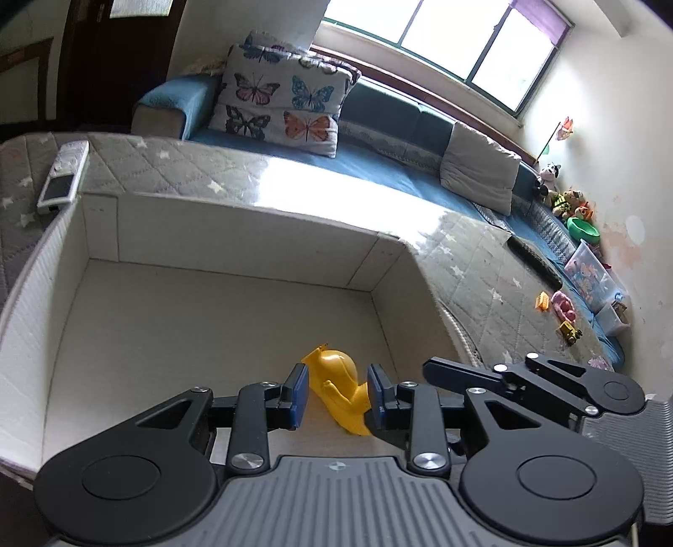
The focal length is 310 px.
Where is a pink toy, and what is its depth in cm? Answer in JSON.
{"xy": [563, 304], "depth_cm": 49.2}
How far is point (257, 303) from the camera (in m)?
0.25
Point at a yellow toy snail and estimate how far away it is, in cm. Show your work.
Pixel: (336, 389)
Opposite edges: (323, 404), (357, 381)
Size in the image = sqrt((357 - 323)**2 + (404 - 381)**2) = 41 px
True size ~ 2.7 cm
Depth = focal length * true size / size in the image = 310 * 2.7 / 41 = 20.4 cm
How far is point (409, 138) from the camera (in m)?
1.68
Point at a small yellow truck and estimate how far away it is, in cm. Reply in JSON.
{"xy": [570, 332], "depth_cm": 43.2}
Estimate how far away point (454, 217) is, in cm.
55.9
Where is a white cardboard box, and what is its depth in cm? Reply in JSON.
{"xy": [252, 229], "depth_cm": 23.1}
